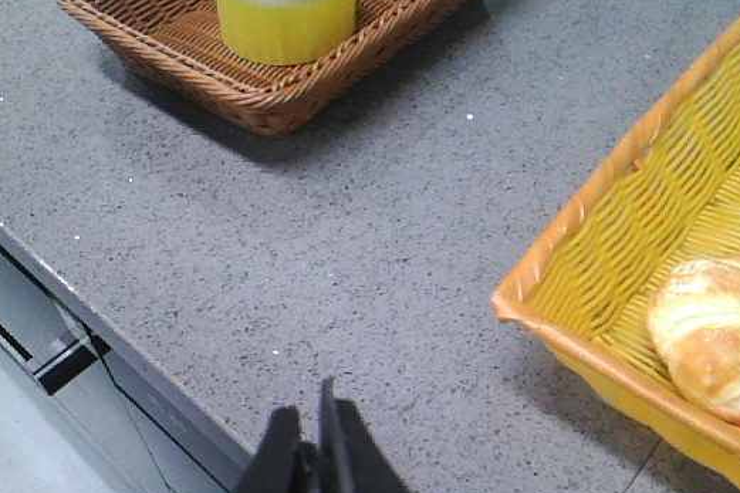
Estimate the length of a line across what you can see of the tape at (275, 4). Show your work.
Physical size ≈ 10.4 cm
Opposite edges: (218, 4), (355, 4)
Size in the image = 355 − 218 = 137 px
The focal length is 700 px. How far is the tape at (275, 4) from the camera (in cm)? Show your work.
Depth = focal length × physical size / size in the image = 700 × 10.4 / 137 = 53.1 cm
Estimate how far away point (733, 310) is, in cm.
31.2
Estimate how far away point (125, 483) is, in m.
1.242
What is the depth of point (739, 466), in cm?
27.2
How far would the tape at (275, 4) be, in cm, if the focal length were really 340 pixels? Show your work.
Depth = focal length × physical size / size in the image = 340 × 10.4 / 137 = 25.8 cm
